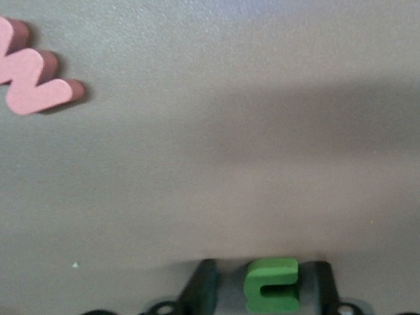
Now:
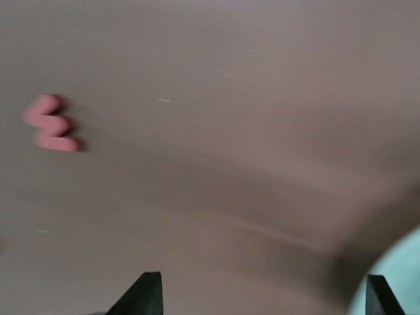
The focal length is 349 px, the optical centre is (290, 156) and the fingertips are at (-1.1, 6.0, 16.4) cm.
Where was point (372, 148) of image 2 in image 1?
out of view
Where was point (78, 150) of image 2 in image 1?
[80, 97]
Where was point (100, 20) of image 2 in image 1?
out of view
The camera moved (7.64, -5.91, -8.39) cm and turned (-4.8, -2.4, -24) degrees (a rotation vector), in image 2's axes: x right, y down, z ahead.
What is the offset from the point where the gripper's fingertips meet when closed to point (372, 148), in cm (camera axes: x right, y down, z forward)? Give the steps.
In image 1: out of view, so can't triangulate
Depth by eye ≈ 19.0 cm
Right of the camera = (x − centre x) × depth ÷ focal length = (372 − 290) × 19.0 ÷ 349 = 4.5 cm
Down from the camera = (y − centre y) × depth ÷ focal length = (148 − 156) × 19.0 ÷ 349 = -0.4 cm
From the fingertips = (right, down, depth) − fingertips = (4.5, -0.4, 19.0) − (-1.1, 6.0, 16.4) = (5.6, -6.4, 2.6) cm
Between the fingers? no
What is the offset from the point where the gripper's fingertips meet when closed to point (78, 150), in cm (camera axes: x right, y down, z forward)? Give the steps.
In image 1: (80, 97)
Lens distortion: small
With the camera's turn undone = (80, 97) rotated by (4.8, 2.4, 24) degrees = (142, -10)
Shift in y = -10 − 150 = -160 px
Pixels from centre = -10 − 156 = -166 px
Depth = (focal length × move down − pixels from centre × move ahead) ÷ shift = (349 × (-5.91) − (-166) × (-8.39)) ÷ (-160) = (-2062.59 − 1392.74) ÷ (-160) = -3455.33 ÷ (-160) = 21.6 cm
Right of the camera = (x − centre x) × depth ÷ focal length = (78 − 290) × 21.6 ÷ 349 = -13.1 cm
Down from the camera = (y − centre y) × depth ÷ focal length = (150 − 156) × 21.6 ÷ 349 = -0.4 cm
From the fingertips = (right, down, depth) − fingertips = (-13.1, -0.4, 21.6) − (-1.1, 6.0, 16.4) = (-12.0, -6.4, 5.2) cm
Between the fingers? no
